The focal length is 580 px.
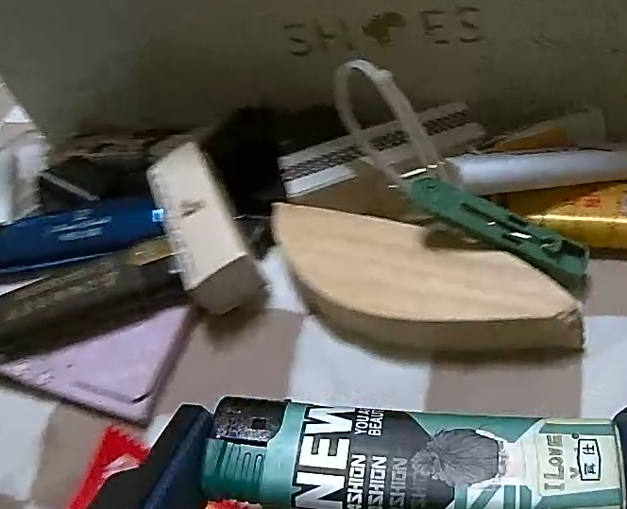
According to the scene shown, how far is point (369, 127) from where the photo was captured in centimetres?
20.2

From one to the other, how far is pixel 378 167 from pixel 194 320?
74 millimetres

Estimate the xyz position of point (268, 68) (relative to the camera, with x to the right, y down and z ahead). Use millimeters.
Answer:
(-17, -64, 195)

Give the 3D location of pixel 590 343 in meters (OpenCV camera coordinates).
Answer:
(0.070, 0.023, 0.135)

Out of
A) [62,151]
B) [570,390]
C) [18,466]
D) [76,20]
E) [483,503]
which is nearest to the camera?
[483,503]

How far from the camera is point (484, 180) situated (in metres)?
0.151

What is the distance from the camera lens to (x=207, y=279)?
0.529 feet

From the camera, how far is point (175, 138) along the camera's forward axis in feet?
0.724

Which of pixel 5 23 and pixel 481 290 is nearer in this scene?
pixel 481 290

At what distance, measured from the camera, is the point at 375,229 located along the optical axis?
0.536ft

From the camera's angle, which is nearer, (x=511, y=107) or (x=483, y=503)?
(x=483, y=503)

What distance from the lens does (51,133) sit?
0.258 m

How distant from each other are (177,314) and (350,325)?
57 mm

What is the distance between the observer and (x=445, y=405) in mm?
139

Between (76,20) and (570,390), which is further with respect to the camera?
(76,20)

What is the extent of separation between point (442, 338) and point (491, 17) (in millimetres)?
94

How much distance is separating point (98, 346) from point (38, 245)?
0.050 m

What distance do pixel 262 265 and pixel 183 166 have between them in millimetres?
42

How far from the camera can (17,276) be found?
204mm

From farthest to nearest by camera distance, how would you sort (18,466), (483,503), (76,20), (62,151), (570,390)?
(62,151) → (76,20) → (18,466) → (570,390) → (483,503)

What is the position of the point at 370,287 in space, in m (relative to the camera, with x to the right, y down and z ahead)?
(0.015, 0.009, 0.152)

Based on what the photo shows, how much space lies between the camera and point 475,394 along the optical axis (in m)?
0.138

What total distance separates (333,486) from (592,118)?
0.139m
